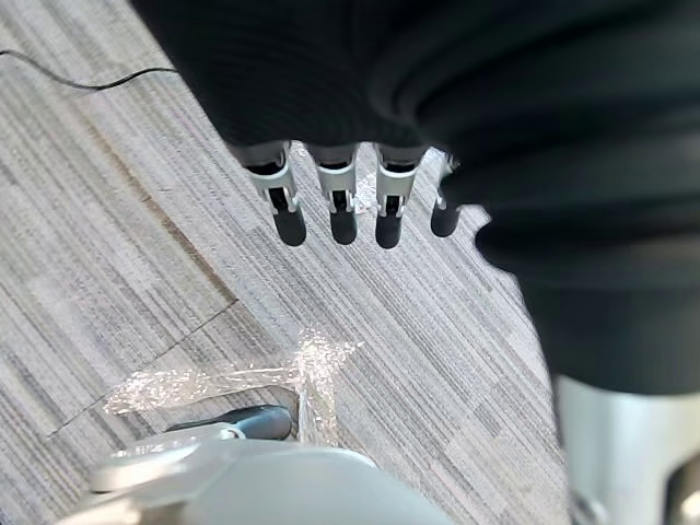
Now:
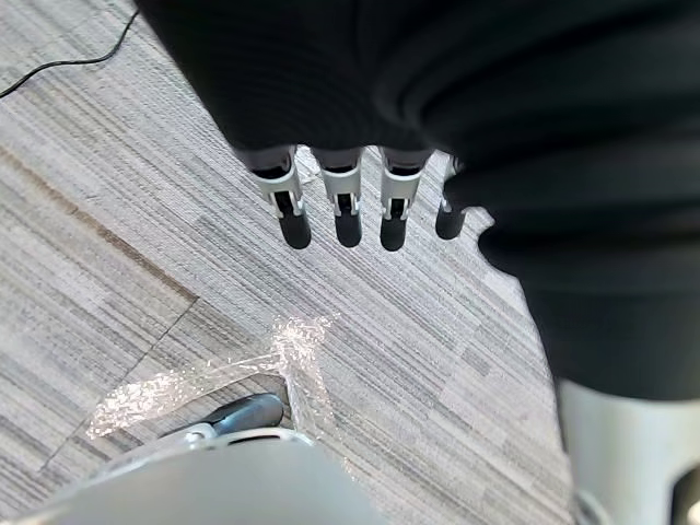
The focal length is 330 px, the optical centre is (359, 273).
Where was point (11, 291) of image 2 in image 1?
[71, 259]
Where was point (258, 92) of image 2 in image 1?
on the gripper
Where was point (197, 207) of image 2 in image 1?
[255, 217]
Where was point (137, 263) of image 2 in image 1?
[190, 257]
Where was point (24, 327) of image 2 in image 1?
[74, 295]
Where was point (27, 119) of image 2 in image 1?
[126, 112]
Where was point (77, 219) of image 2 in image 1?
[147, 207]
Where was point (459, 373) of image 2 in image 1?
[469, 428]
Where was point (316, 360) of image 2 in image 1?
[332, 384]
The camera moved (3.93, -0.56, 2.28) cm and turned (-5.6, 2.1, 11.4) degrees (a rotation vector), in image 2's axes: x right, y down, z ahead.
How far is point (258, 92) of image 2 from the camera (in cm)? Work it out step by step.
In image 1: it moves with the camera, so can't triangulate
Estimated depth ≈ 7.4 cm
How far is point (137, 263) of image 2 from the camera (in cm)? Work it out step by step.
In image 1: (190, 257)
Lens distortion: small
Without the rotation = (190, 257) rotated by (5.6, -2.1, -11.4) degrees = (171, 260)
Shift in x = 171 - 137 = 34 px
Pixels from centre = 171 - 359 = -188 px
Depth = (focal length × move right - pixels from centre × move ahead) / shift = (330 × 3.93 - (-188) × 2.28) / 34 = (1296.9 - (-428.64)) / 34 = 1725.54 / 34 = 50.8 cm
